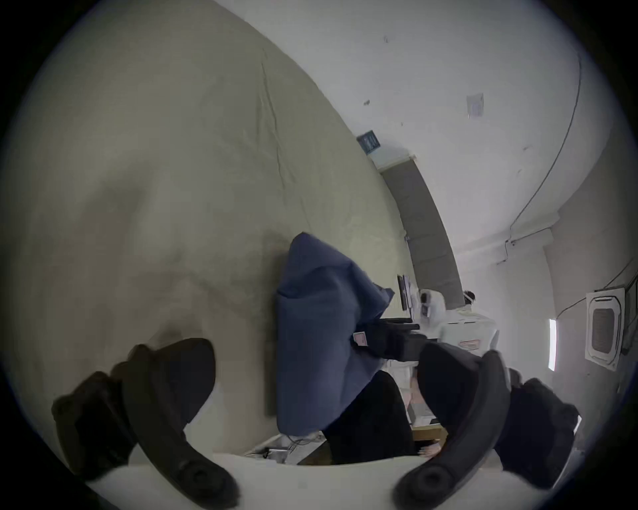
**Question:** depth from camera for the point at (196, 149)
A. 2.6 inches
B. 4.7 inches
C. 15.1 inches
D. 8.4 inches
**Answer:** B

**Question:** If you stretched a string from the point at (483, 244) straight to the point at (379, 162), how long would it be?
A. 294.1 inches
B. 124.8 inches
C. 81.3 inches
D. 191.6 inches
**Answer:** D

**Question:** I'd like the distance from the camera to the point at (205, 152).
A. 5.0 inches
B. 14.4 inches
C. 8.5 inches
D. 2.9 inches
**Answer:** A

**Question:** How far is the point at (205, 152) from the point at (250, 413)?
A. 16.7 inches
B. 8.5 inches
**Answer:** B

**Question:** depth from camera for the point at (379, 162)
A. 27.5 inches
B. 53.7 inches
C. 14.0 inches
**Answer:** B

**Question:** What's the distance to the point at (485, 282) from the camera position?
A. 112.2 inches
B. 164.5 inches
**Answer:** B

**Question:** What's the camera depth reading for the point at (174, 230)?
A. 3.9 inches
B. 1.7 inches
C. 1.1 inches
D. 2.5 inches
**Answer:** A

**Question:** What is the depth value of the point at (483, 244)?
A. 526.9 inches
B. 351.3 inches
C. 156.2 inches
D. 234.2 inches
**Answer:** C

